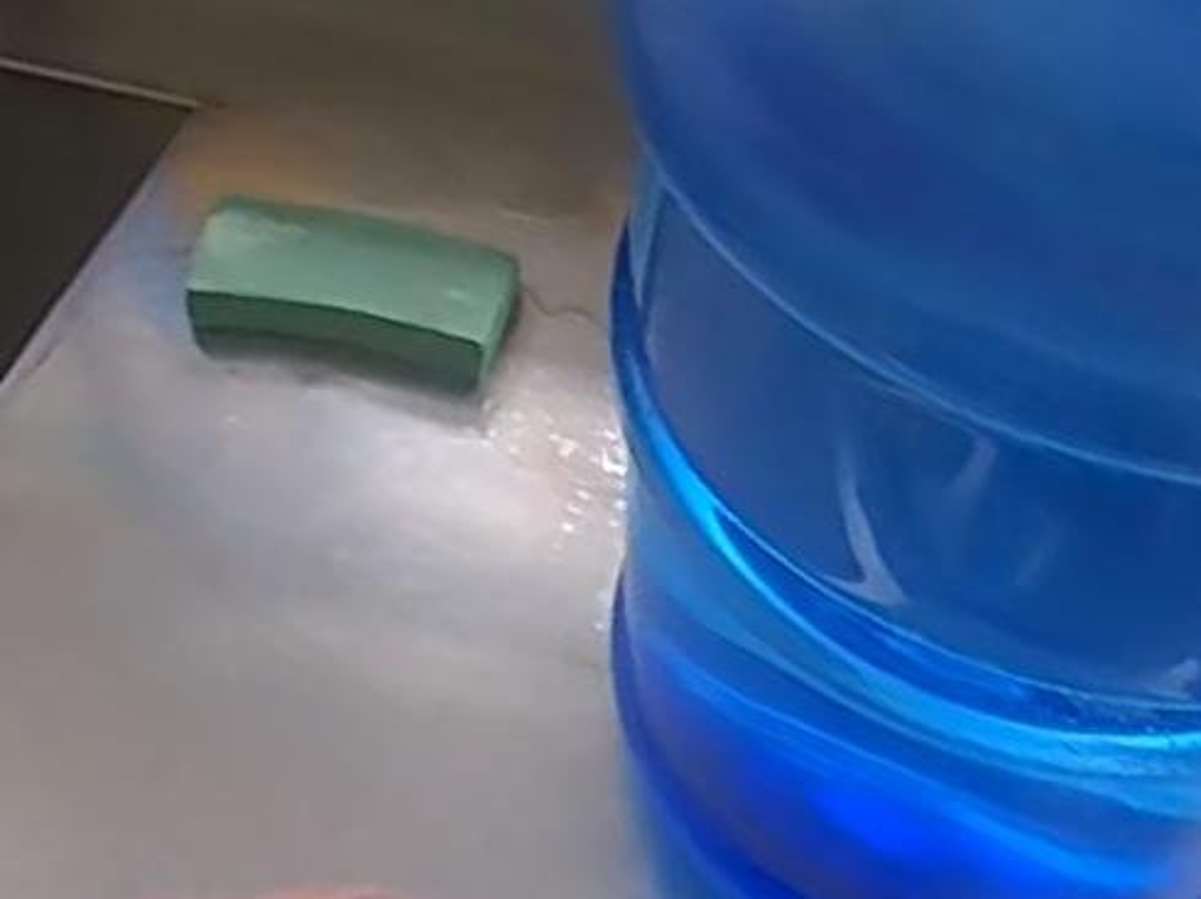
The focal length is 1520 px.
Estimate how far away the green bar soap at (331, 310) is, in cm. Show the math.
Edges: (189, 262), (513, 323)
True span ~ 15.5 cm
Span in pixels = sqrt((513 - 189)**2 + (323 - 262)**2) = 330 px
Distance from the camera = focal length * true span / span in pixels = 1520 * 15.5 / 330 = 71.4 cm
